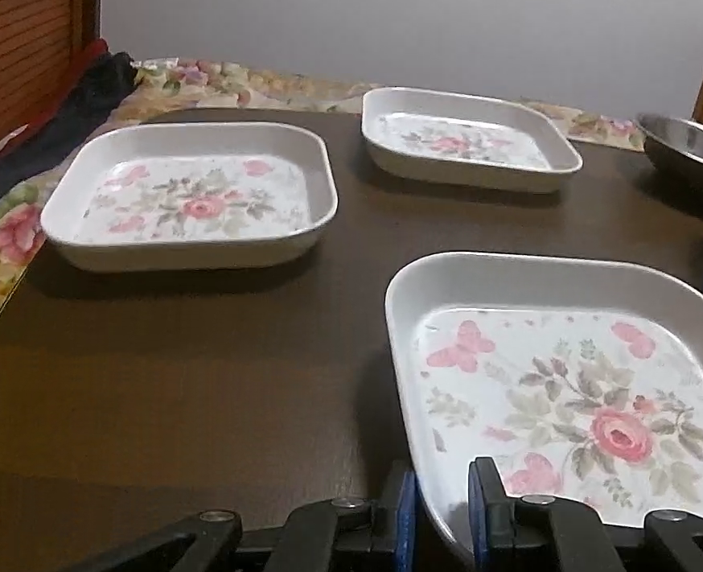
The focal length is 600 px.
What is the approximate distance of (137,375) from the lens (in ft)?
0.703

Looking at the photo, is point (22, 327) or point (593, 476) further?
point (22, 327)

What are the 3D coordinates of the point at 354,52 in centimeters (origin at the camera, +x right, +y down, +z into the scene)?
(-1.2, -85.5, 208.9)

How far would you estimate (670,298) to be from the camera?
0.729 ft

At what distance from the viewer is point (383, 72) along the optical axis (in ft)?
6.982

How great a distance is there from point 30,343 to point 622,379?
0.237m

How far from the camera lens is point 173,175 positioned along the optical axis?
0.341 m

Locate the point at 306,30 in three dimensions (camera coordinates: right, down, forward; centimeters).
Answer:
(-19.0, -92.6, 204.0)

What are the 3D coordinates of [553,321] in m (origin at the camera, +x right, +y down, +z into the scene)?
(0.079, 0.013, 0.225)

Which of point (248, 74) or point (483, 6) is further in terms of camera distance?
point (483, 6)

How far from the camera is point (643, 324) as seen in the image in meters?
0.228

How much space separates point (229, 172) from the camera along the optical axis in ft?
1.136

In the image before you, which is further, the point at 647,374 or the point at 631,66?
the point at 631,66

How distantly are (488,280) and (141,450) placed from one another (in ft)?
0.463

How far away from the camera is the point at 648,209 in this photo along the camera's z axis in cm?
38.0

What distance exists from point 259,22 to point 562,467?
2.151m

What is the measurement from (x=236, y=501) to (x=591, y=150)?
1.366ft

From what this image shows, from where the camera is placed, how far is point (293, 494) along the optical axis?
6.90 inches

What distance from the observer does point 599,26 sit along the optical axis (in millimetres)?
1990

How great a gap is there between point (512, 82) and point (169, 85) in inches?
54.59

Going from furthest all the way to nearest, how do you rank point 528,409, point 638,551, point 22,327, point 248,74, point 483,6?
point 483,6 → point 248,74 → point 22,327 → point 528,409 → point 638,551

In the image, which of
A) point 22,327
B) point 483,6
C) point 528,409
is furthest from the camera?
point 483,6

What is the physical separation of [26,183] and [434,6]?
5.477 feet
